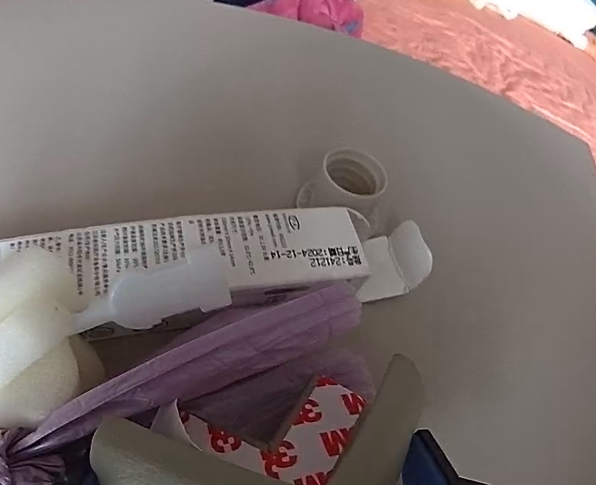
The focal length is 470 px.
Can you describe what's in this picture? A pale table holds an opened printed box, a crumpled plastic bag, a translucent plastic piece, a small threaded plastic ring and some foam-like pieces, with gripper fingers at the bottom edge.
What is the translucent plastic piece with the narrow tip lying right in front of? It is in front of the long printed box.
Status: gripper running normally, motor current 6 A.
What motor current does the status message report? 6 A
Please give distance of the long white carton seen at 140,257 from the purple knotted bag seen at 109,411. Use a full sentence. From the long white carton seen at 140,257 to the purple knotted bag seen at 109,411 it is 45 mm.
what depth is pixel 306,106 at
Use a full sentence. By my estimate, pixel 306,106 is 224 mm from the camera.
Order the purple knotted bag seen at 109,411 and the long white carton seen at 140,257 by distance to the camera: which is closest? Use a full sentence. When the purple knotted bag seen at 109,411 and the long white carton seen at 140,257 are compared by distance to the camera, the closer is the purple knotted bag.
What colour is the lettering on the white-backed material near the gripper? The lettering is red.
